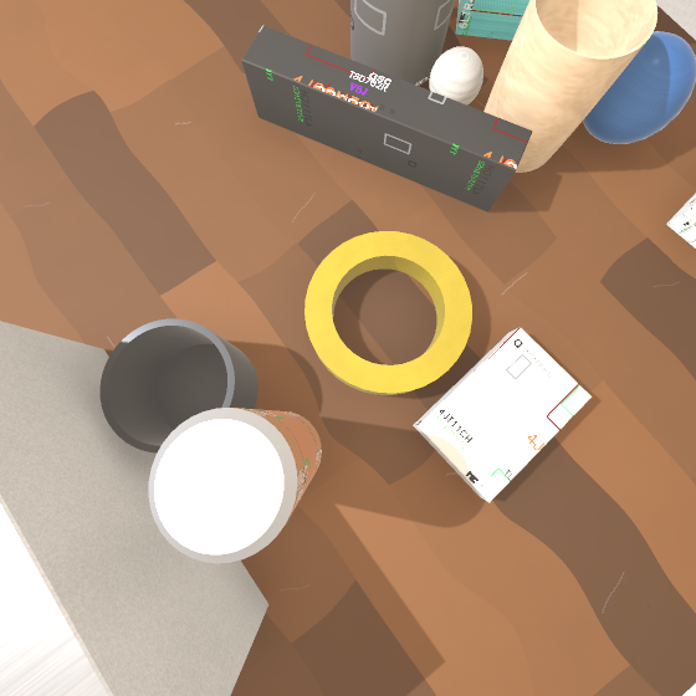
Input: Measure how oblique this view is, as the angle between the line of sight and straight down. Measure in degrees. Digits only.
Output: 10
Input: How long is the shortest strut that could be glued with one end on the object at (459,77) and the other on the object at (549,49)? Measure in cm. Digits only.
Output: 1.0
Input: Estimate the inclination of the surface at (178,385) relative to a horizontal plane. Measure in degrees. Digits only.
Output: 0
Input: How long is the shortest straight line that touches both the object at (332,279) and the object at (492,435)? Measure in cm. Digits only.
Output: 1.2
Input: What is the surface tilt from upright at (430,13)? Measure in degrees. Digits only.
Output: 0
